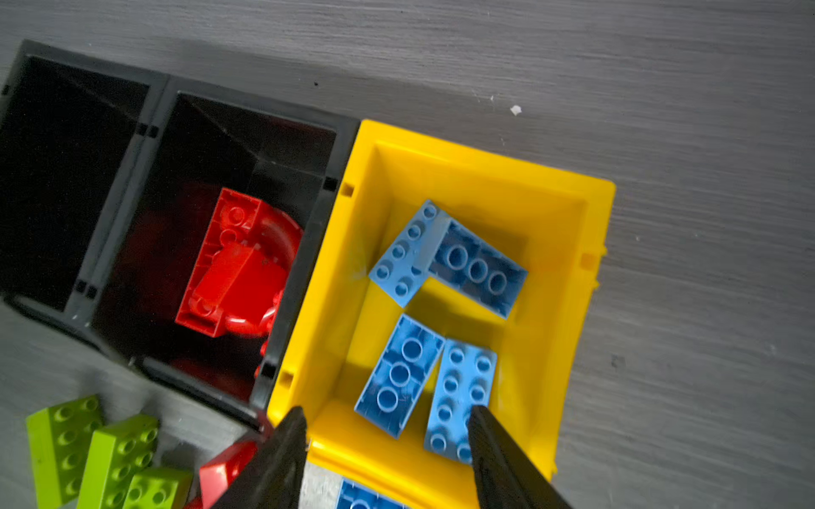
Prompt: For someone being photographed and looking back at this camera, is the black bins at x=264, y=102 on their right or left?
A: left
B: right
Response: B

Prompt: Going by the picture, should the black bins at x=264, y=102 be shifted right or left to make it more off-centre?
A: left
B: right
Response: A

